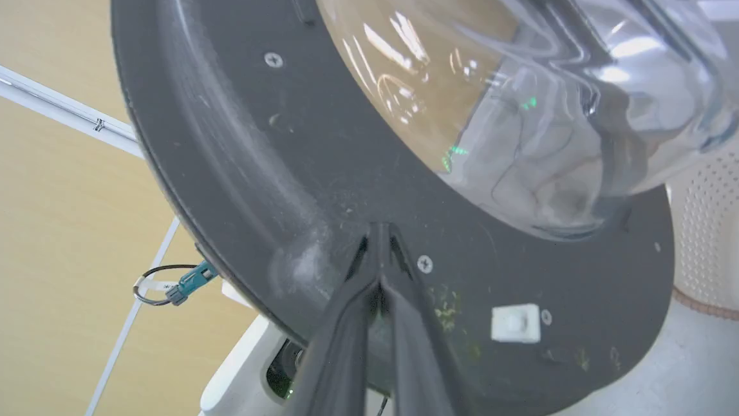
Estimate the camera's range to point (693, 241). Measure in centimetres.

41.6cm

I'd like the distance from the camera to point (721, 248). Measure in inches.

15.6in

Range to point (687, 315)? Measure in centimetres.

41.7cm

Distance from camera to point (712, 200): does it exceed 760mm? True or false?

False

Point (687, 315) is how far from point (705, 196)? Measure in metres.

0.172m

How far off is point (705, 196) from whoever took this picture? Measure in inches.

16.7in

